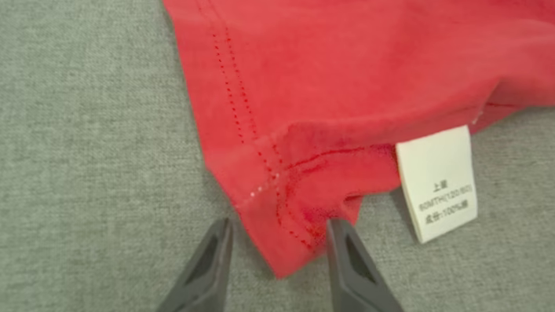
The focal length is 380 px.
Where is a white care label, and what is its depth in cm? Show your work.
Pixel: (434, 156)
Edge pixels: (429, 135), (454, 228)
Size in the image = √((454 - 429)² + (228 - 135)²) = 96 px
Real size ≈ 3.0 cm
Distance from the camera = focal length × real size / size in the image = 380 × 3.0 / 96 = 11.9 cm
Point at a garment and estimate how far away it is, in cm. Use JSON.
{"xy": [378, 31], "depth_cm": 14.9}
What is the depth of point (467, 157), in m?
0.124
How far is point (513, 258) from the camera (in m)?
0.120
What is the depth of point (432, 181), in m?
0.118
